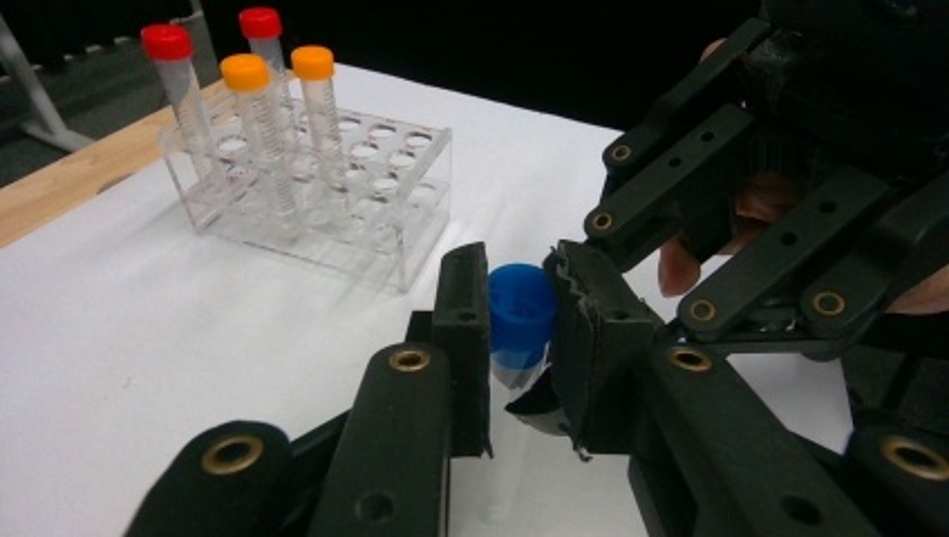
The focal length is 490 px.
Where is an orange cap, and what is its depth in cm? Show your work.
Location: (245, 72)
Endpoints: (243, 54), (243, 90)
Span in pixels = 90 - 54 = 36 px
Physical span ≈ 1.8 cm
Depth = focal length × physical span / span in pixels = 490 × 1.8 / 36 = 24.5 cm
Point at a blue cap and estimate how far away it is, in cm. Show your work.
Location: (518, 285)
Endpoints: (521, 264), (525, 367)
Span in pixels = √((525 - 521)² + (367 - 264)²) = 103 px
Physical span ≈ 2.1 cm
Depth = focal length × physical span / span in pixels = 490 × 2.1 / 103 = 10.0 cm
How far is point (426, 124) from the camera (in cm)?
45.5
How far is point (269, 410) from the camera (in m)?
0.24
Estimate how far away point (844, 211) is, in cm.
10.1
